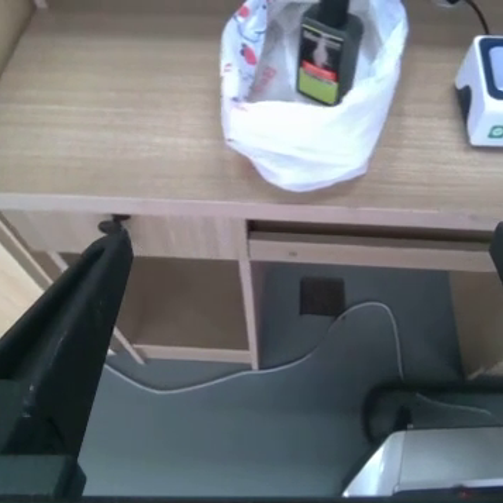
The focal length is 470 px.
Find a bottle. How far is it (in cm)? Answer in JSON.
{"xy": [330, 26], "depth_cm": 47.8}
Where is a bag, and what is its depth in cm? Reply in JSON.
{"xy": [309, 141], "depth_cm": 44.4}
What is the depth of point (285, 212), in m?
0.49
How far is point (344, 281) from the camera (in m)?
1.24
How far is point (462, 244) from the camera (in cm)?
56.4
